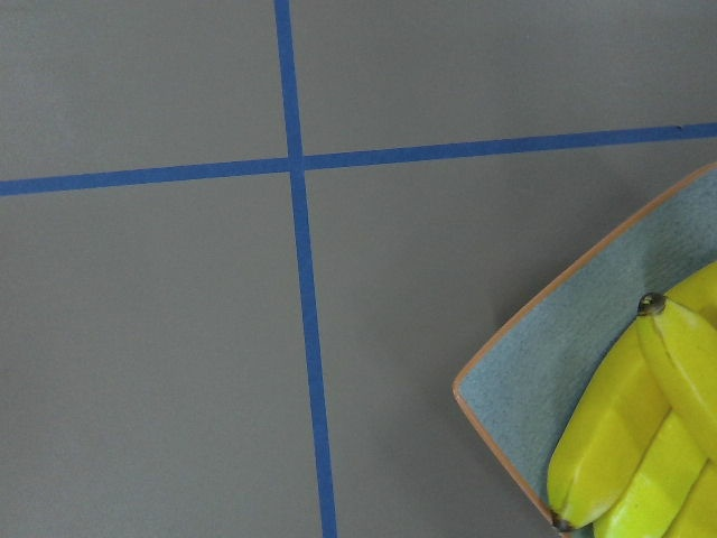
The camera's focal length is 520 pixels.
Which lies at a shorter distance from the camera: the point at [666, 343] or the point at [9, 429]?
Answer:
the point at [666, 343]
What distance separates the point at [638, 335] from the camera (inches)?
Answer:
about 12.3 inches
Is the point at [61, 519] at less than 8.3 inches from the camera? Write 1 for yes and 0 for no.
Answer:
0
distance the point at [9, 429] and the point at [220, 246]
In inches, please.
Answer:
about 7.5 inches
The point at [26, 64] and the point at [555, 438]: distance (inches)?
Answer:
about 16.9 inches
